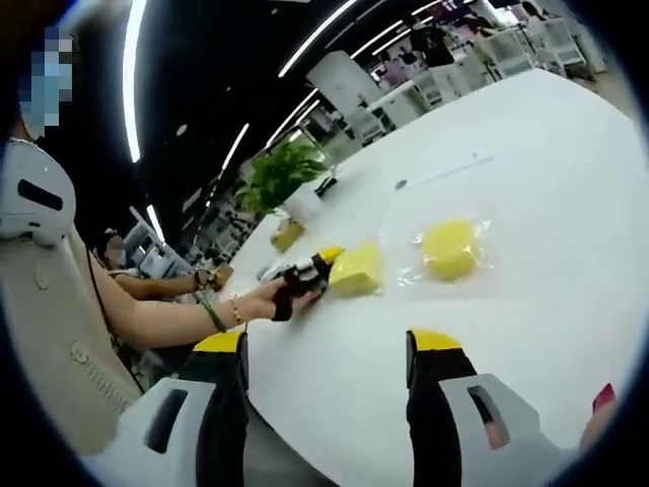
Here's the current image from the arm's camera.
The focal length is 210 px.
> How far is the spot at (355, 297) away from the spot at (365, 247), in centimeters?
9
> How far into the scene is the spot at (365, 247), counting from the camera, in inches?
15
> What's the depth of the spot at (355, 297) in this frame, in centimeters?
36
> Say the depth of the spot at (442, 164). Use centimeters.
44
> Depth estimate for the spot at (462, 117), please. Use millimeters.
515
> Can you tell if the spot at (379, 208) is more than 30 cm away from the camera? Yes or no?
Yes
